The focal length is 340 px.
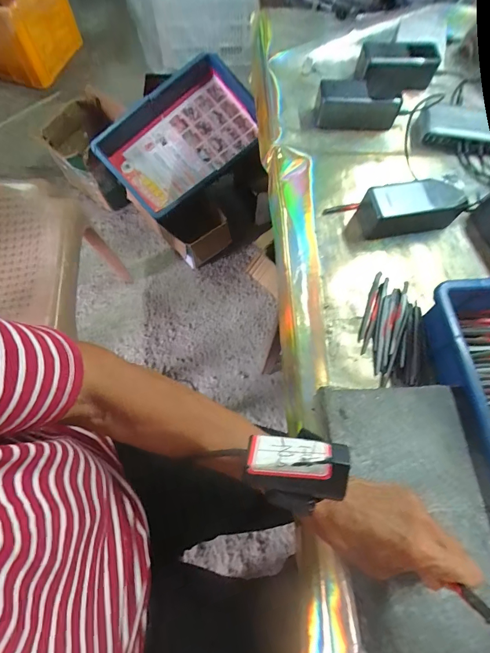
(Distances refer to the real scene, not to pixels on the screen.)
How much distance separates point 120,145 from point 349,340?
34.05 inches

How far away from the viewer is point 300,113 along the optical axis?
1.894 ft

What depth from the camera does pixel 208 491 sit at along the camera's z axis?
45.1 cm

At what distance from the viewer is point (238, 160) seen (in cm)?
94.1

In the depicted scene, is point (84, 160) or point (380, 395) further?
point (84, 160)

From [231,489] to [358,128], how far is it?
23.06 inches

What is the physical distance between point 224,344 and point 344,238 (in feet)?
1.881

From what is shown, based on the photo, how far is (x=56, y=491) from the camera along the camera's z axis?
0.237 m

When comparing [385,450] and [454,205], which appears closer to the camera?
[385,450]

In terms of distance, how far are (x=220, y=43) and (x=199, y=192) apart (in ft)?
2.183

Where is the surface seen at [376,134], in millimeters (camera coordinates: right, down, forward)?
(218, -319, 563)

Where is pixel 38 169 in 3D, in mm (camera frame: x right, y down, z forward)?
(-678, -516, 1116)

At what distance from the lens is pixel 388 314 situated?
43.0 cm

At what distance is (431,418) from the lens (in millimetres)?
342

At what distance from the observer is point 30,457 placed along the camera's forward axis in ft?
0.723

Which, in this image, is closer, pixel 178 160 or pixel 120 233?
pixel 178 160

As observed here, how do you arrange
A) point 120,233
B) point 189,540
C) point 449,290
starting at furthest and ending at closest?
1. point 120,233
2. point 189,540
3. point 449,290

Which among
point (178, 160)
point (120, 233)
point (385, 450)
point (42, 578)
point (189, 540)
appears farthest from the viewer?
point (120, 233)

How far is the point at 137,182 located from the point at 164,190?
0.085 m

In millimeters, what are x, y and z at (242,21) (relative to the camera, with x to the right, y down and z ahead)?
(-9, -1013, 1129)

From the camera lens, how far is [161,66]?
4.172 ft

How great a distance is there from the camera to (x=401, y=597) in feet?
0.961

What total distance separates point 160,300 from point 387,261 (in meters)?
0.719
